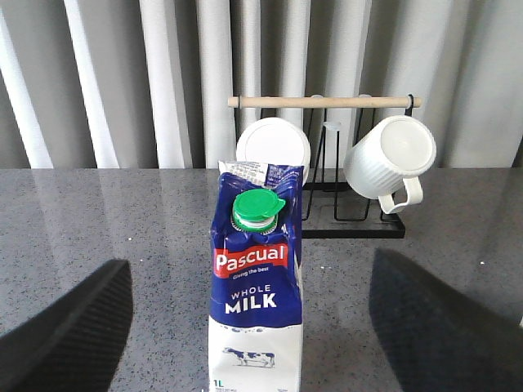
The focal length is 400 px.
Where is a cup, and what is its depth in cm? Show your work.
Pixel: (387, 161)
Endpoints: (363, 195), (430, 134)
Apparent size = √((430 - 363)² + (195 - 134)²) = 91 px
Real size ≈ 11.1 cm
Depth = focal length · real size / apparent size = 400 · 11.1 / 91 = 48.8 cm
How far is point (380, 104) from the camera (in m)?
0.509
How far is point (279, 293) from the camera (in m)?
0.274
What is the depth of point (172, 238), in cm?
53.3
